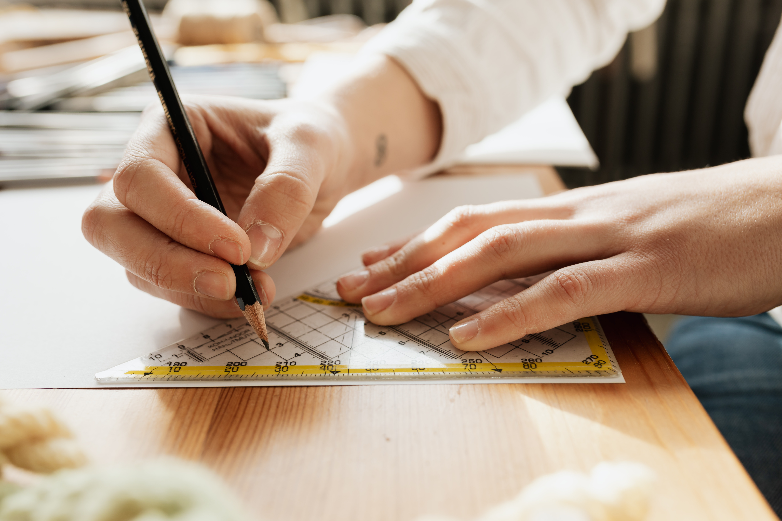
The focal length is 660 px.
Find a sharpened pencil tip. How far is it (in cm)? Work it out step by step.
Location: (257, 322)
Edges: (250, 305), (269, 350)
Span in the image = √((269 - 250)² + (350 - 305)²) = 49 px
Actual span ≈ 1.5 cm
Distance from the camera = focal length · actual span / span in the image = 660 · 1.5 / 49 = 20.2 cm
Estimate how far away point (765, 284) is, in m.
0.206
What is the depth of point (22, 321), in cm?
23.4
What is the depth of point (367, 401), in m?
0.180
